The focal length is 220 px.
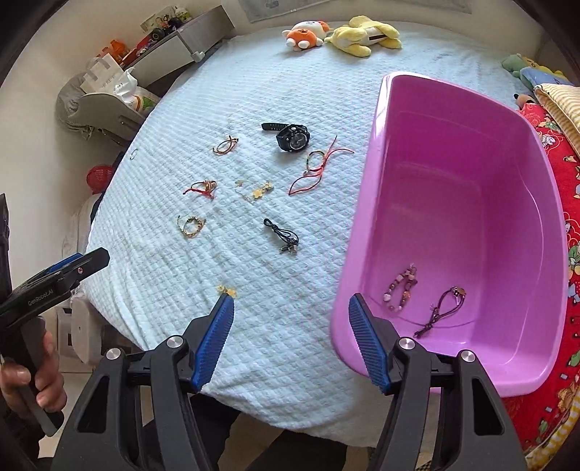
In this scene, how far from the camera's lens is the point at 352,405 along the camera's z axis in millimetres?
266

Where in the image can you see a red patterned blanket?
(558, 163)

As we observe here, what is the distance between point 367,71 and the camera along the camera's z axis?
455mm

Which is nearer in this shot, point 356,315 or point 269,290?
point 356,315

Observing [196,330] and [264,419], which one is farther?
[264,419]

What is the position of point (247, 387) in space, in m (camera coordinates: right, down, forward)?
(-0.075, 0.236, 0.316)

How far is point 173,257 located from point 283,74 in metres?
0.612

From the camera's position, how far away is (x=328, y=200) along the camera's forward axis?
377 millimetres

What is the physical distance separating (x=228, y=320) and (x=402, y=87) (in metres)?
0.328

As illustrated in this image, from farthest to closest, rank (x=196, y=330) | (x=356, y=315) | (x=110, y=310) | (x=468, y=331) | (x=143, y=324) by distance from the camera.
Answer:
(x=110, y=310) > (x=143, y=324) > (x=468, y=331) > (x=356, y=315) > (x=196, y=330)

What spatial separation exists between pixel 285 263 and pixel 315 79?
0.518m

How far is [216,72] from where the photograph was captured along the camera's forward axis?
67.4 centimetres

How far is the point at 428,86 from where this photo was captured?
7.78 inches

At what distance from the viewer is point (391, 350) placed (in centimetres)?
7.4

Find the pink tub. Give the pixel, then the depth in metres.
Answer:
[363,225], 0.162 metres

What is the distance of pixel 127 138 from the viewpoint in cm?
91.3

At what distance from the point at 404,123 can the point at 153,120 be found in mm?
931

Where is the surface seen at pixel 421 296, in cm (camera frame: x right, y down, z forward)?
(19.6, 7.4, 29.0)

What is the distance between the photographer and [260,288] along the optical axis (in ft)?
1.198
